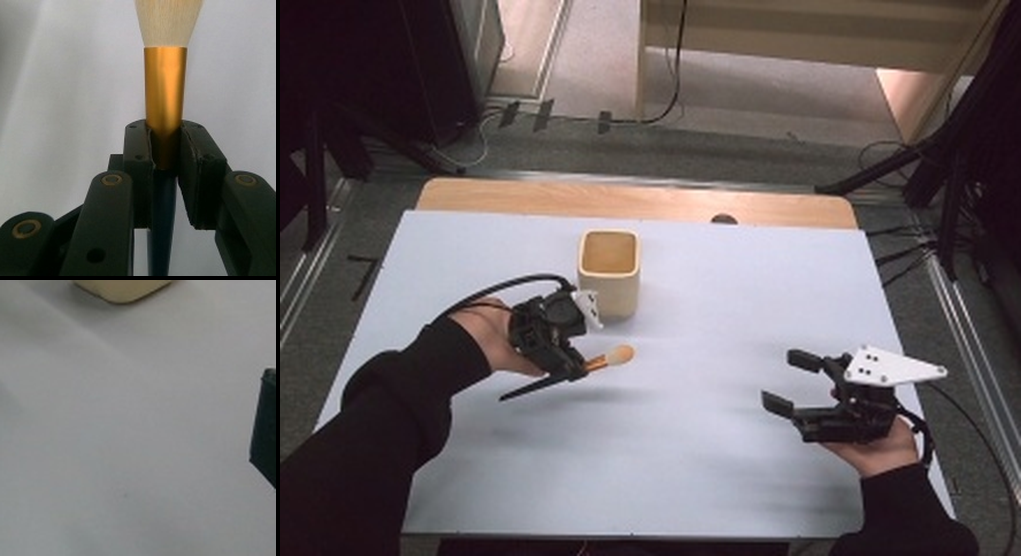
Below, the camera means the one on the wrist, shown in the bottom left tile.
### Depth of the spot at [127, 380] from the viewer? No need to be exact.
27 cm

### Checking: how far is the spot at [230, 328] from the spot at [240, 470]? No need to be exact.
13 cm

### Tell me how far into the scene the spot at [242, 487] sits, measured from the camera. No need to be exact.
21 cm

